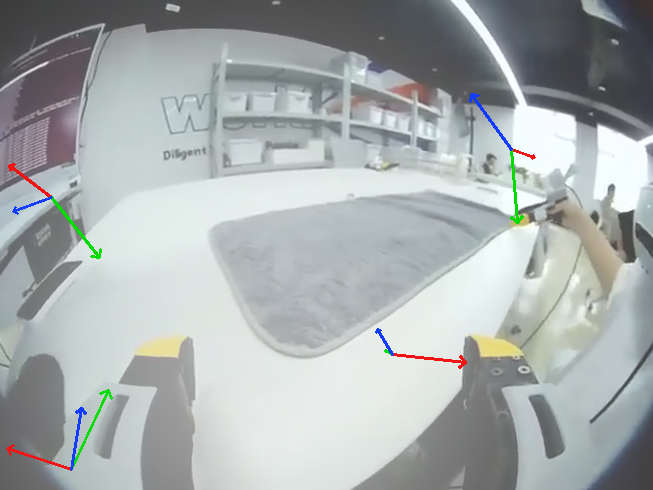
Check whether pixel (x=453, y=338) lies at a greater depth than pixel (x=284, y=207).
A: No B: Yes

A

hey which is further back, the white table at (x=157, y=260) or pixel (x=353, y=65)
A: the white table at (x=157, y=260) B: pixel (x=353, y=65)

B

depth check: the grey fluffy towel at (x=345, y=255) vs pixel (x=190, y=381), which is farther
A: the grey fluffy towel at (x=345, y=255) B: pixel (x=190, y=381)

A

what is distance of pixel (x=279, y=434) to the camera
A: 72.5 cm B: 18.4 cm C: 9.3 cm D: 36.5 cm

C

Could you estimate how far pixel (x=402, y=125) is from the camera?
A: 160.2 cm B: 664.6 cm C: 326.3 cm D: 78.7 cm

C

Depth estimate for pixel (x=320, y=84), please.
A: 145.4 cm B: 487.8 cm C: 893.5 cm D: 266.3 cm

D

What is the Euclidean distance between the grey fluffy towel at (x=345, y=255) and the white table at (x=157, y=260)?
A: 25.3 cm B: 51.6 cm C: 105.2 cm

A

